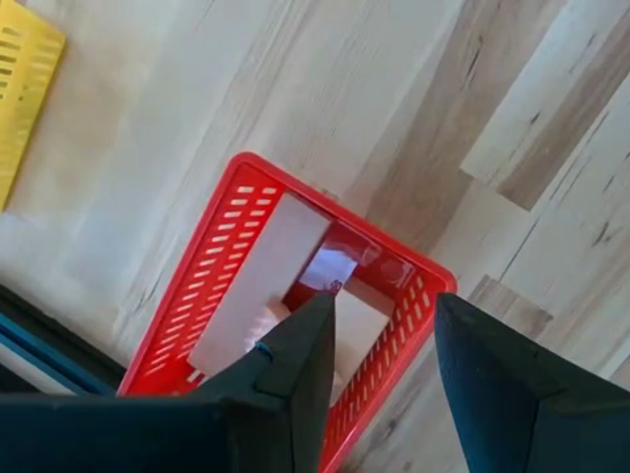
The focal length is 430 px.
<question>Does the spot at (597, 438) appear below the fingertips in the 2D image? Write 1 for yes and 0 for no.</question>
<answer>1.</answer>
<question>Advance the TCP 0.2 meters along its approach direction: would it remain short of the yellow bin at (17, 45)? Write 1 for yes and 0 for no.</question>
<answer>0</answer>
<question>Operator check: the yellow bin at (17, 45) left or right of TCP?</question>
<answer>Should be left.</answer>
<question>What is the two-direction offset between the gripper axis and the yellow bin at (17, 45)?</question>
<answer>It's 0.185 meters to the left and 0.076 meters up in the gripper's frame.</answer>
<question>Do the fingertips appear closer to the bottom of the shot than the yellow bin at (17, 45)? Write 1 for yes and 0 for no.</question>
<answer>1.</answer>
